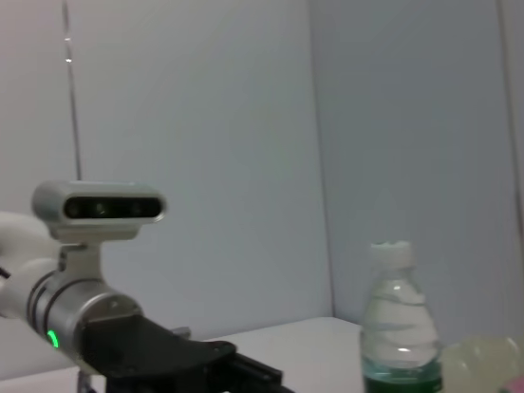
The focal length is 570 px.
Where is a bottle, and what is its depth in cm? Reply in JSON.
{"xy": [401, 346], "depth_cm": 41.4}
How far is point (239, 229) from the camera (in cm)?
91.2
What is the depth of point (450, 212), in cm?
70.9
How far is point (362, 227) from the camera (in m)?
0.883
